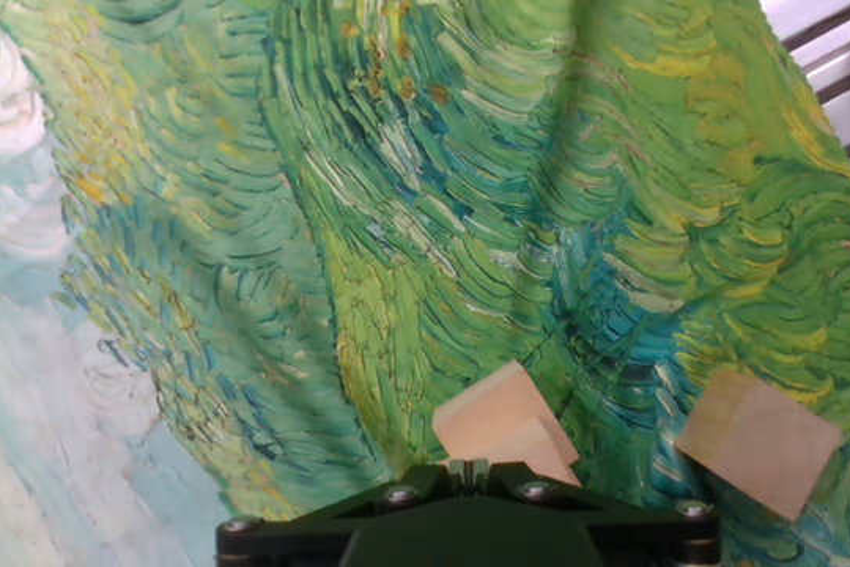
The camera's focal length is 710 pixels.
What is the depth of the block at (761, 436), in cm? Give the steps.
True size ≈ 5.7 cm
Edge pixels: (732, 484), (786, 397)
Size in the image = √((786 - 732)² + (484 - 397)²) = 102 px
Distance from the camera = focal length × true size / size in the image = 710 × 5.7 / 102 = 39.7 cm
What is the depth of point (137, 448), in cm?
43.5
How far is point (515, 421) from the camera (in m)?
0.389
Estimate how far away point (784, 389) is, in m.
0.456
